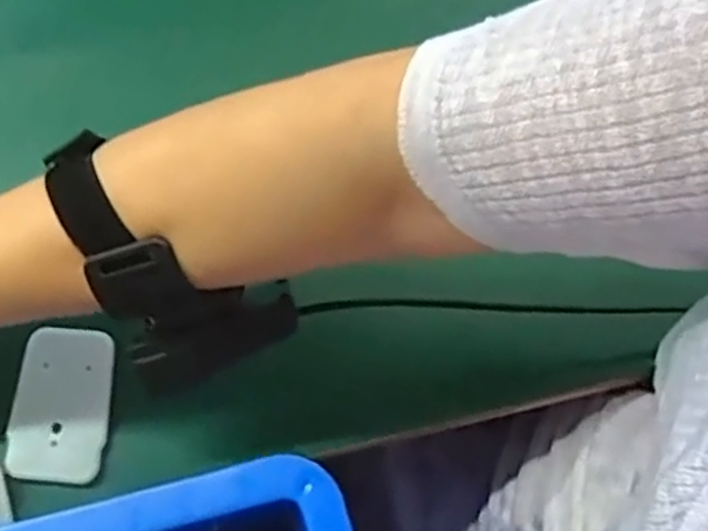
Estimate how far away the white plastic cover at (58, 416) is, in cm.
38.3
